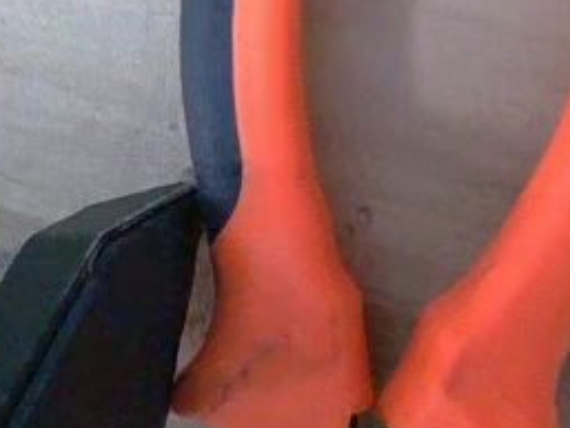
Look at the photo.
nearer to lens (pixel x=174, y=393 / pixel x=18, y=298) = Pixel x=18, y=298
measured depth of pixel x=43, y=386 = 0.067 m
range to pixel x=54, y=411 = 0.069 m
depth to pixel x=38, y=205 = 0.114 m
